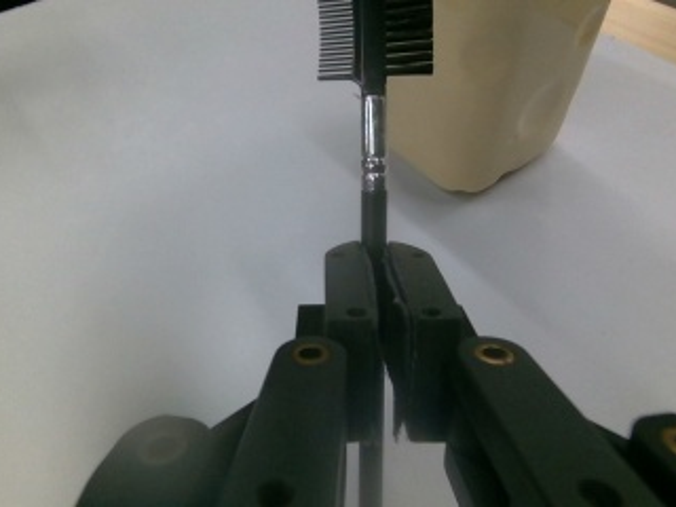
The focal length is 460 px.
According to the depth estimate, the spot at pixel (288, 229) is 24.1 cm from the camera.
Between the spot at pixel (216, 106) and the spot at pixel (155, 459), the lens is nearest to the spot at pixel (155, 459).
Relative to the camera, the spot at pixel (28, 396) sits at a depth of 19.8 cm.
